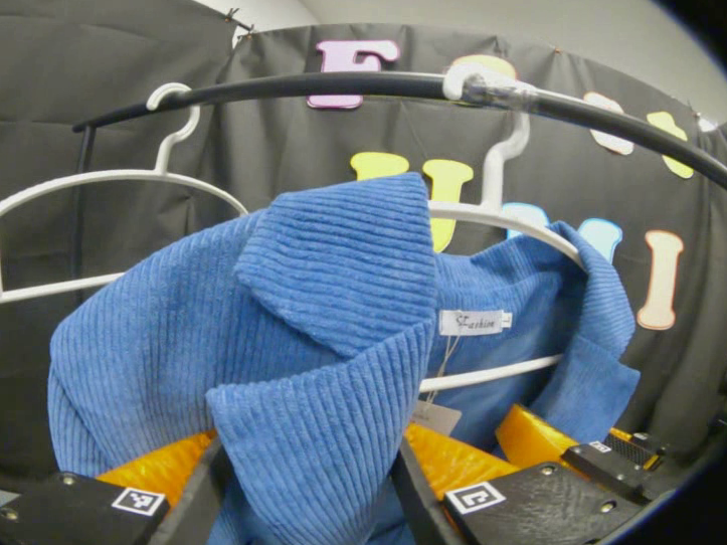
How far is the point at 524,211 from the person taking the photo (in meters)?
0.738

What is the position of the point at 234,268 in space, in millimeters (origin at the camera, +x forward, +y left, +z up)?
(90, 38, 1)

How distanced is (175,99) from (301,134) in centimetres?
75.4

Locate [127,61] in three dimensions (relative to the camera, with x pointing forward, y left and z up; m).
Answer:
(0.571, 0.688, 0.753)

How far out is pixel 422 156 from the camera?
82.7 centimetres

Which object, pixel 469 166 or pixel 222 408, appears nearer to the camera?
pixel 222 408

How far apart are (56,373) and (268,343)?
0.298ft

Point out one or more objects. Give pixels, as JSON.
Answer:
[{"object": "blue jacket", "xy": [306, 369]}]

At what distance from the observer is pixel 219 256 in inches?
3.88

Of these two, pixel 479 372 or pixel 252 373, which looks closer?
pixel 252 373

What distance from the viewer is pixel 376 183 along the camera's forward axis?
113 mm

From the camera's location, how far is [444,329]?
183mm

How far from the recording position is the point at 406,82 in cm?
15.6

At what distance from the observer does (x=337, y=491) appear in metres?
0.082

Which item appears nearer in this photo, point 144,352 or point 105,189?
point 144,352

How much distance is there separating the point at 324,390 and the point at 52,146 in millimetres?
939

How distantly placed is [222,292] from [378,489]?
99 millimetres

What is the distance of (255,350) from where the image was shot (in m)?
0.103
